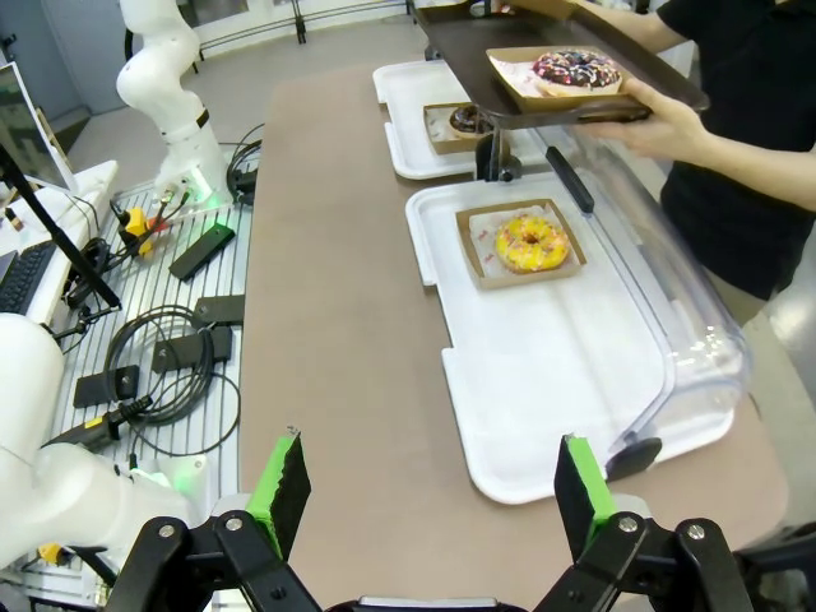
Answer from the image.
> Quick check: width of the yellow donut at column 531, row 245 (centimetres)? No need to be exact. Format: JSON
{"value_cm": 10}
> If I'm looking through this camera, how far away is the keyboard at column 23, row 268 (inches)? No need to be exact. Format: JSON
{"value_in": 33}
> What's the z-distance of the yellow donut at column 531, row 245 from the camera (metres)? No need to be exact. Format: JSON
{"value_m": 0.58}
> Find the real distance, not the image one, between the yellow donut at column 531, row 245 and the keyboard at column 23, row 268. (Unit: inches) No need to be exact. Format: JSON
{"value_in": 44}
